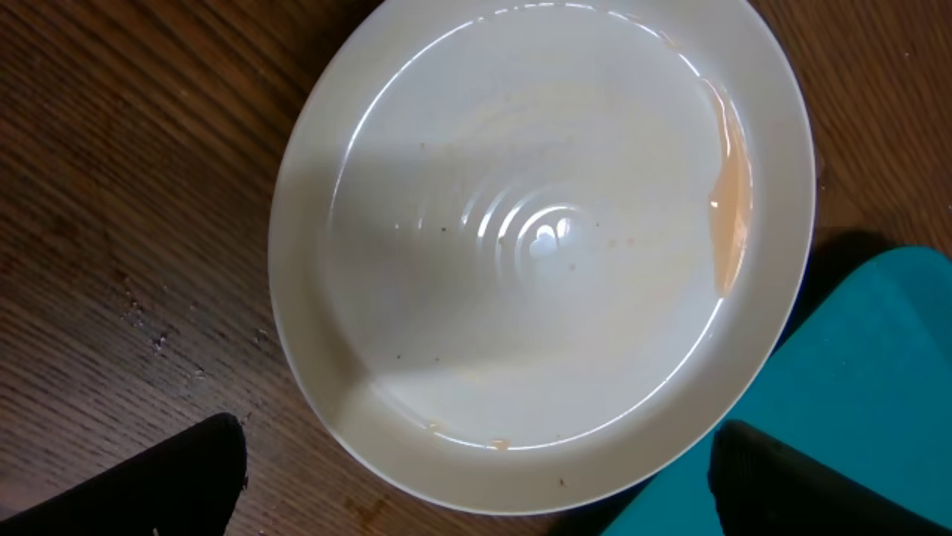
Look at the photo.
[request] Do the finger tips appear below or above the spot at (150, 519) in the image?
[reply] Above.
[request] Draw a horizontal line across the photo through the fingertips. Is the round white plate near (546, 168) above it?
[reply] Yes.
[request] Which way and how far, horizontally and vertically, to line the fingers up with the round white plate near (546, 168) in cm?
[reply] 2.4 cm to the right, 3.0 cm up.
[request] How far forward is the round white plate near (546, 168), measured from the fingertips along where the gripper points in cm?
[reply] 9.6 cm.
